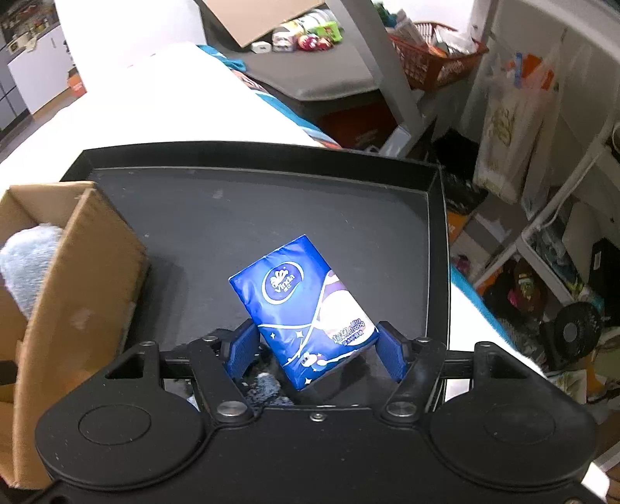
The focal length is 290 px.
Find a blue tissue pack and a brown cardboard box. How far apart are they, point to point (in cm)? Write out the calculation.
Blue tissue pack: pixel (306, 315), depth ≈ 12.4 cm
Brown cardboard box: pixel (76, 328), depth ≈ 11.9 cm
Difference across the image ≈ 13.6 cm
Depth difference = 12.4 − 11.9 = 0.5 cm
Distance = √(difference across the image² + depth difference²) = √(13.6² + 0.5²) = 13.6 cm
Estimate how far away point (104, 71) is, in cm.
68.6
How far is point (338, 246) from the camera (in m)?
0.21
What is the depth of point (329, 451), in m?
0.04
